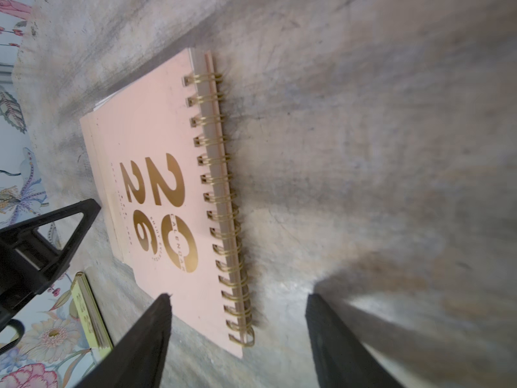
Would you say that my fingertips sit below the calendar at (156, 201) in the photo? Yes
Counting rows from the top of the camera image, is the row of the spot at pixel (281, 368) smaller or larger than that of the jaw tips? Larger
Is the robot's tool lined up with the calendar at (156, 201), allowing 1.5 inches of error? No
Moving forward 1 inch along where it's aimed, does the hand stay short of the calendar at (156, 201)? Yes
